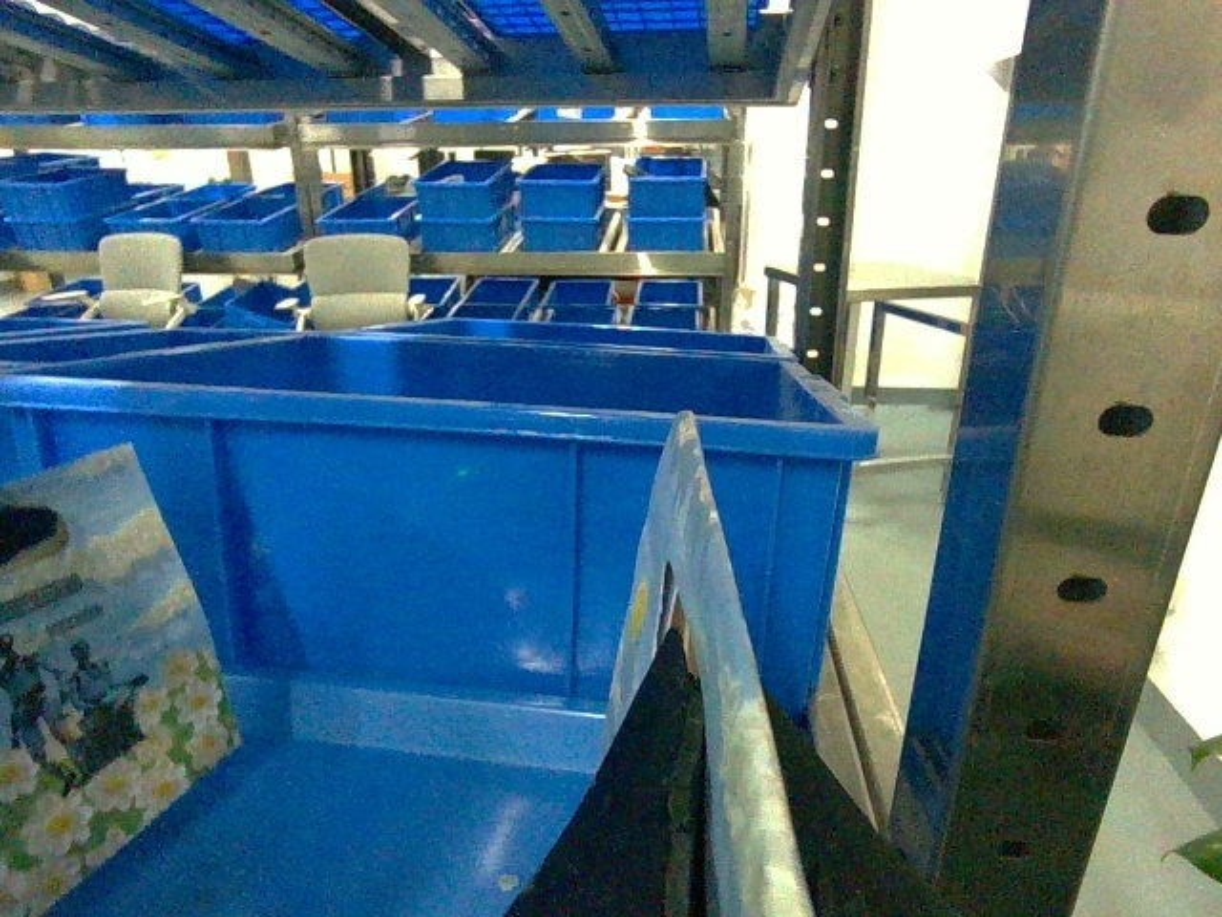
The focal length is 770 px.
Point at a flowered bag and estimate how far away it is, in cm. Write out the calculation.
Location: (96, 709)
Edges: (120, 447), (120, 849)
Size in pixels = 849 − 447 = 402 px
True size ≈ 16.3 cm
Distance = focal length × true size ÷ size in pixels = 770 × 16.3 ÷ 402 = 31.2 cm
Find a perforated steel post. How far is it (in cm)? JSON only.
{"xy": [1089, 480], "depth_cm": 20.1}
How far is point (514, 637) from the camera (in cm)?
39.1
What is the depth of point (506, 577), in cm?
38.3
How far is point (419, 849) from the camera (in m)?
0.346
